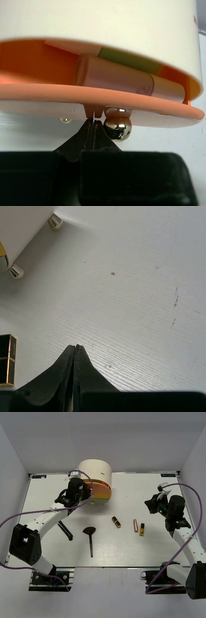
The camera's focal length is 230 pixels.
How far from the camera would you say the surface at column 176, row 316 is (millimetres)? 358 millimeters
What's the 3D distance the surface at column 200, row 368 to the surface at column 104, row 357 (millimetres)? 132 millimeters
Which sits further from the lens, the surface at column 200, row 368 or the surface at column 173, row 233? the surface at column 173, row 233
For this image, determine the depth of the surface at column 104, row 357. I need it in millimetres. 335 millimeters
